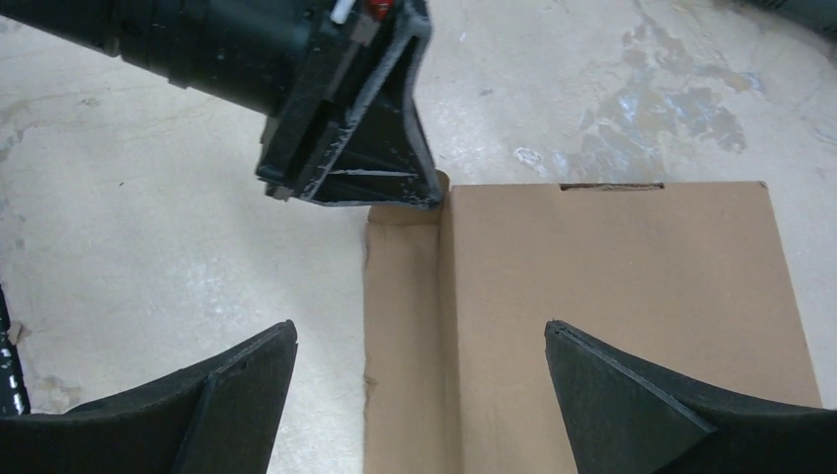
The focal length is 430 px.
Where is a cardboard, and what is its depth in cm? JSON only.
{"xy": [644, 262], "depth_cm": 22.9}
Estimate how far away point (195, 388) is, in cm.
8.5
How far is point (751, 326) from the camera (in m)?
0.219
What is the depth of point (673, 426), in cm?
7.3
